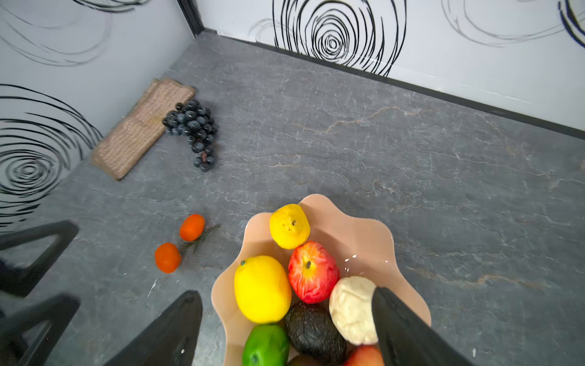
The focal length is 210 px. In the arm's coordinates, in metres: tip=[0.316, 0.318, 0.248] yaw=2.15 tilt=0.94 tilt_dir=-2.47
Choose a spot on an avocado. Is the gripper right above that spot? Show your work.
Avocado: at (313, 329)
Where the gripper would land: (300, 294)
Gap right in the picture ≈ 0.012 m
Gap up in the picture ≈ -0.034 m
Picture right, in the arm's axes = (cos(yaw), sin(yaw)) = (cos(2.15), sin(2.15)) = (-0.547, 0.837)
Picture up, in the arm's axes = (-sin(yaw), cos(yaw)) = (-0.837, -0.547)
Move = gap right · picture right + gap up · picture up = 0.012 · (-0.547, 0.837) + (-0.034) · (-0.837, -0.547) = (0.022, 0.029) m
Goal = tip + move = (0.316, 0.318) + (0.022, 0.029) = (0.338, 0.347) m
Distance to move = √(0.022² + 0.029²) = 0.036 m
Lined up (within 0.02 m)? 0.036 ≥ 0.02, so no
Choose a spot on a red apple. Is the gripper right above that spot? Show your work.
Red apple: at (311, 275)
Where the gripper would land: (300, 294)
Gap right in the picture ≈ 0.013 m
Gap up in the picture ≈ 0.019 m
Picture right, in the arm's axes = (cos(yaw), sin(yaw)) = (cos(2.15), sin(2.15)) = (-0.547, 0.837)
Picture up, in the arm's axes = (-sin(yaw), cos(yaw)) = (-0.837, -0.547)
Move = gap right · picture right + gap up · picture up = 0.013 · (-0.547, 0.837) + 0.019 · (-0.837, -0.547) = (-0.023, 0.000) m
Goal = tip + move = (0.316, 0.318) + (-0.023, 0.000) = (0.293, 0.318) m
Distance to move = √((-0.023)² + 0.000²) = 0.023 m
Lined up (within 0.02 m)? 0.023 ≥ 0.02, so no
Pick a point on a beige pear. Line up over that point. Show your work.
Beige pear: at (349, 309)
Where the gripper would land: (300, 294)
Gap right in the picture ≈ 0.053 m
Gap up in the picture ≈ -0.014 m
Picture right, in the arm's axes = (cos(yaw), sin(yaw)) = (cos(2.15), sin(2.15)) = (-0.547, 0.837)
Picture up, in the arm's axes = (-sin(yaw), cos(yaw)) = (-0.837, -0.547)
Move = gap right · picture right + gap up · picture up = 0.053 · (-0.547, 0.837) + (-0.014) · (-0.837, -0.547) = (-0.017, 0.052) m
Goal = tip + move = (0.316, 0.318) + (-0.017, 0.052) = (0.299, 0.370) m
Distance to move = √((-0.017)² + 0.052²) = 0.055 m
Lined up before the move (within 0.02 m)? 0.055 ≥ 0.02, so no
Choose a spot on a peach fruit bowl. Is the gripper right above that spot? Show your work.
Peach fruit bowl: at (364, 222)
Where the gripper would land: (300, 294)
Gap right in the picture ≈ 0.090 m
Gap up in the picture ≈ 0.081 m
Picture right, in the arm's axes = (cos(yaw), sin(yaw)) = (cos(2.15), sin(2.15)) = (-0.547, 0.837)
Picture up, in the arm's axes = (-sin(yaw), cos(yaw)) = (-0.837, -0.547)
Move = gap right · picture right + gap up · picture up = 0.090 · (-0.547, 0.837) + 0.081 · (-0.837, -0.547) = (-0.117, 0.031) m
Goal = tip + move = (0.316, 0.318) + (-0.117, 0.031) = (0.199, 0.349) m
Distance to move = √((-0.117)² + 0.031²) = 0.121 m
Lined up (within 0.02 m)? 0.121 ≥ 0.02, so no
